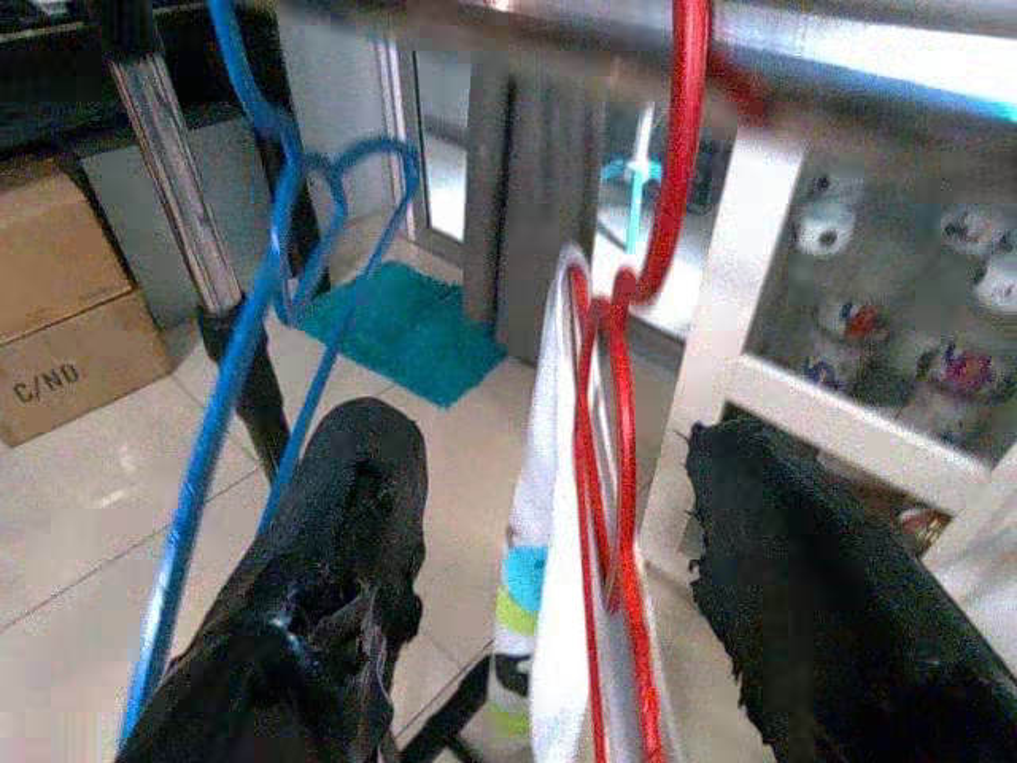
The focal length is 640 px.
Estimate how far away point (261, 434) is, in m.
0.379
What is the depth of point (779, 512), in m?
0.078
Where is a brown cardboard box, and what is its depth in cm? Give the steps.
Position in the image: (61, 364)
Endpoints: (53, 325), (90, 410)
Span in the image = √((90 − 53)² + (410 − 325)²) = 93 px
True span ≈ 18.6 cm
Distance from the camera = focal length × true span / span in the image = 640 × 18.6 / 93 = 128.0 cm
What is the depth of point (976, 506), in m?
0.594
